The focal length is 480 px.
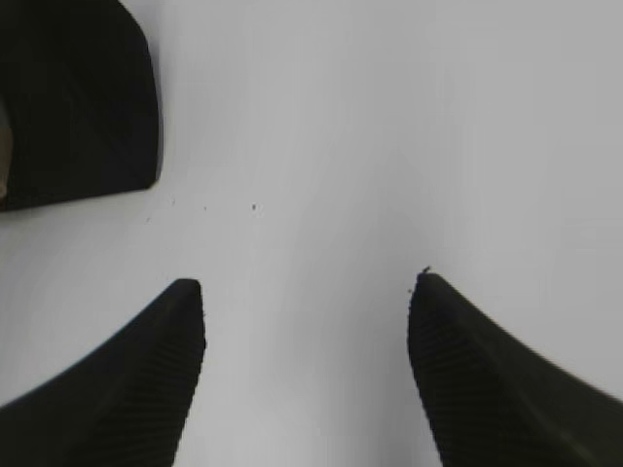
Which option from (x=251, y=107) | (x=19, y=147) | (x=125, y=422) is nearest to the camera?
(x=125, y=422)

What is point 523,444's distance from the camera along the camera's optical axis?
0.07 metres

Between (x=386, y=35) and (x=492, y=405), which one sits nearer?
(x=492, y=405)

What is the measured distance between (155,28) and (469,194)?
12.70 inches

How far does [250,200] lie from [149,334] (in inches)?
12.53

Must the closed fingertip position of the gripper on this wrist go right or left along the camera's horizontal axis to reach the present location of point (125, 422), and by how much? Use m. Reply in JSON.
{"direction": "left", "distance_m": 0.027}

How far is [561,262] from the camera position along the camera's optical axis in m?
0.38

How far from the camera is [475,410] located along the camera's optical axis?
84 millimetres

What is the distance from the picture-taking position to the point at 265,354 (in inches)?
14.63

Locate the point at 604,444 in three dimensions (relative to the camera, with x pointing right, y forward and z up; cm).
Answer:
(3.5, 5.7, -2.7)

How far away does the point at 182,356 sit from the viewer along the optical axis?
0.10 metres

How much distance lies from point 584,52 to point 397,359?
1.033 ft

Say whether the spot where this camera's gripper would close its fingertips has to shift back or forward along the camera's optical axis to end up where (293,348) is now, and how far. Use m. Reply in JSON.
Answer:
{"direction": "forward", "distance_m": 0.251}

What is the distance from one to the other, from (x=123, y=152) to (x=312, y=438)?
25.5 cm

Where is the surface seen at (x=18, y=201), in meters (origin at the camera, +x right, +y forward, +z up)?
(-0.246, 0.400, 0.012)

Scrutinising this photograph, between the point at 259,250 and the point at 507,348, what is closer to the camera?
the point at 507,348

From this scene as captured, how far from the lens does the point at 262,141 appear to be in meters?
0.42

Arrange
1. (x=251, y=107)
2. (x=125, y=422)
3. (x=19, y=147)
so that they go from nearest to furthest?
(x=125, y=422) → (x=19, y=147) → (x=251, y=107)

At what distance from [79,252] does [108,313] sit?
58mm

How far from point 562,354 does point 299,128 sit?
0.28m

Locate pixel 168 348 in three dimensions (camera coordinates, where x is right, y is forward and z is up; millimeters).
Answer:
(-28, 94, -26)

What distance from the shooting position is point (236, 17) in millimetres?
450

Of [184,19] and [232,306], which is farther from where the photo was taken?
[184,19]

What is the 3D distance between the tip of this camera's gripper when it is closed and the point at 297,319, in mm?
263

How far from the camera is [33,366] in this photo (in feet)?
1.24

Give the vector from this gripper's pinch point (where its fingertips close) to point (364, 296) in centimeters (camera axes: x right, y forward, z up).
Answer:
(4.2, 25.9, -3.9)

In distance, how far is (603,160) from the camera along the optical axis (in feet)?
1.31
